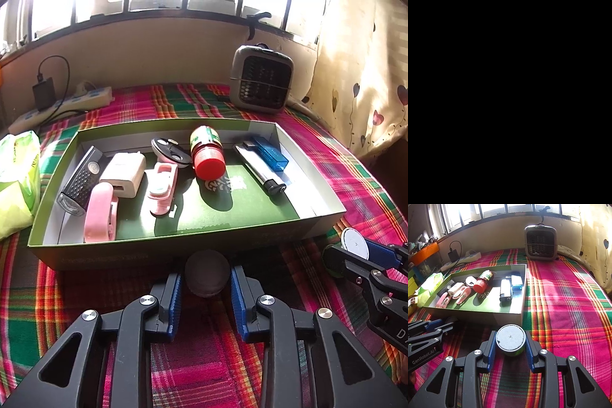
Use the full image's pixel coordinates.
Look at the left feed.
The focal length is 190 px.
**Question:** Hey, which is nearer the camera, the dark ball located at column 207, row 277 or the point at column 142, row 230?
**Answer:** The dark ball located at column 207, row 277

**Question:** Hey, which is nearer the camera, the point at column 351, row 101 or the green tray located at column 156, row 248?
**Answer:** The green tray located at column 156, row 248

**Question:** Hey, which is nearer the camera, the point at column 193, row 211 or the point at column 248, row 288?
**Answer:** The point at column 248, row 288

